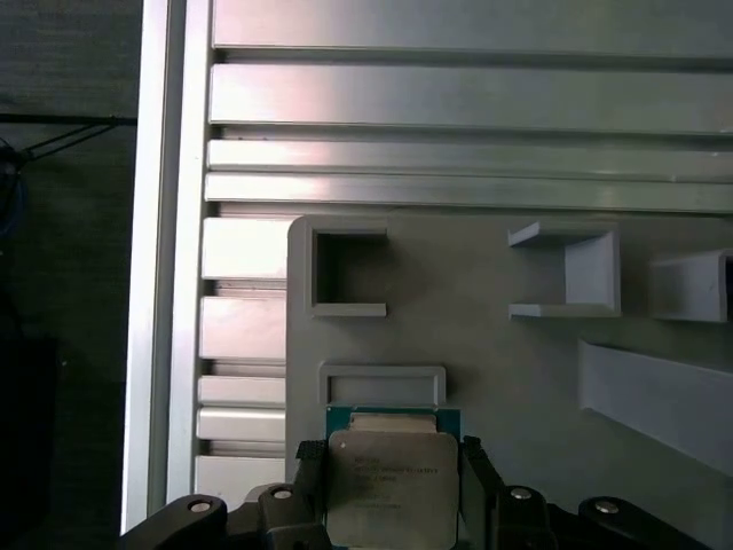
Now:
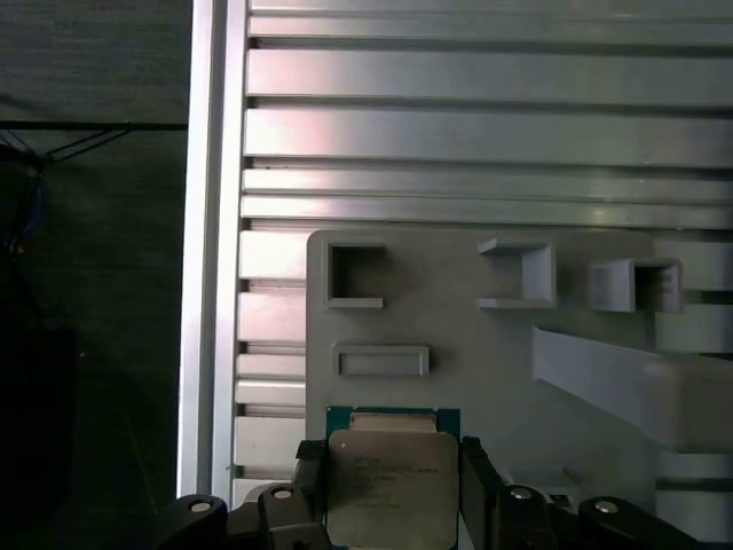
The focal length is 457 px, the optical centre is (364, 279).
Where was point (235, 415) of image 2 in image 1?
[196, 453]
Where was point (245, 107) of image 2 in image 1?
[211, 61]
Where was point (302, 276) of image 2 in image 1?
[283, 275]
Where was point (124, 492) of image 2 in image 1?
[107, 510]
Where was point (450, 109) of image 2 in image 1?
[470, 64]
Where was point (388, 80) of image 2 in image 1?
[392, 28]
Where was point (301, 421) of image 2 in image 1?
[280, 460]
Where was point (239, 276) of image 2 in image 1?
[203, 276]
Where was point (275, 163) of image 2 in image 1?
[249, 133]
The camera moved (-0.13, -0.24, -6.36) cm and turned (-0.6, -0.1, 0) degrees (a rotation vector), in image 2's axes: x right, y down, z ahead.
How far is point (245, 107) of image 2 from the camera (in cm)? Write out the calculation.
Match in image 1: (211, 61)
Lens distortion: small
Corrected for the turn = (211, 61) rotated by (0.6, 0.1, 0) degrees = (211, 55)
Disparity in y = 55 - 107 = -52 px
Pixels from centre = 55 - 279 = -224 px
Depth = (focal length * move down - pixels from centre * move ahead) / disparity = (457 * (-0.24) - (-224) * (-6.36)) / (-52) = (-109.68 - 1424.64) / (-52) = -1534.32 / (-52) = 29.5 cm
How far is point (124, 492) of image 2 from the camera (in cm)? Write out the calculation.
Match in image 1: (107, 510)
Lens distortion: small
Corrected for the turn = (107, 510) rotated by (0.6, 0.1, 0) degrees = (109, 504)
Disparity in x = 109 - 124 = -15 px
Pixels from centre = 109 - 364 = -255 px
Depth = (focal length * move right - pixels from centre * move ahead) / disparity = (457 * (-0.13) - (-255) * (-6.36)) / (-15) = (-59.41 - 1621.8) / (-15) = -1681.21 / (-15) = 112.1 cm
